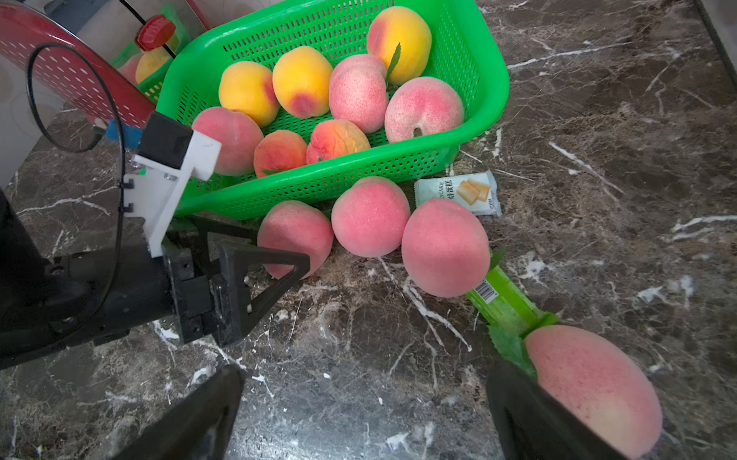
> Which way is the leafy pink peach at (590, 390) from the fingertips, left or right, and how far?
13.4 cm to the right
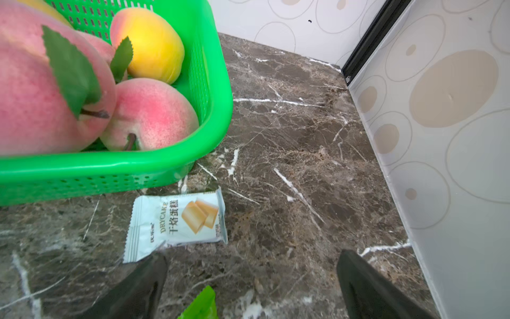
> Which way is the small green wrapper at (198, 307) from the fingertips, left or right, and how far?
4.4 cm to the left
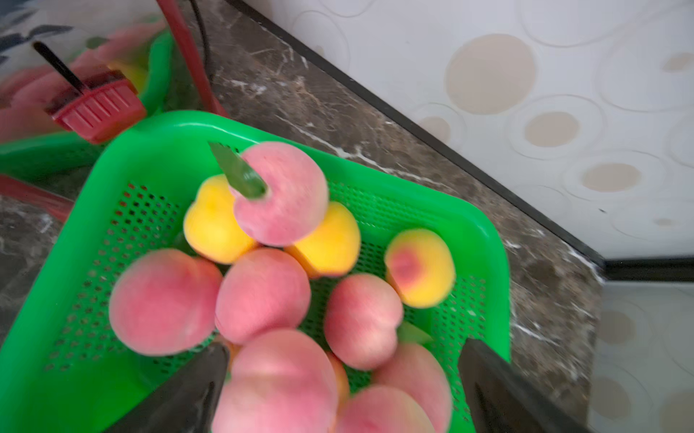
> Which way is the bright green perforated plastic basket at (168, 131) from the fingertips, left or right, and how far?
14.6 cm to the left
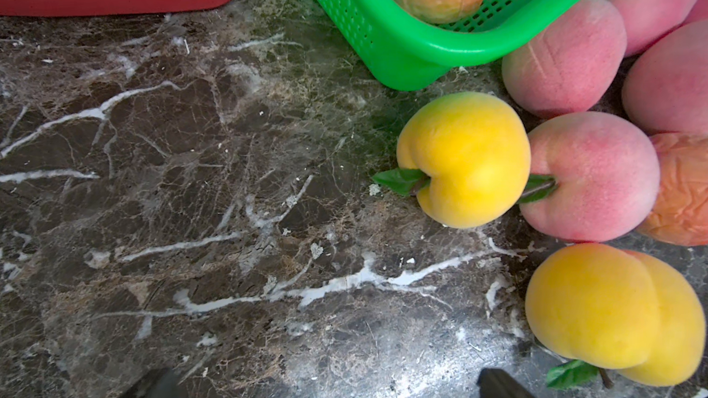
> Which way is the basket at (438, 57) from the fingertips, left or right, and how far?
5.9 cm to the right
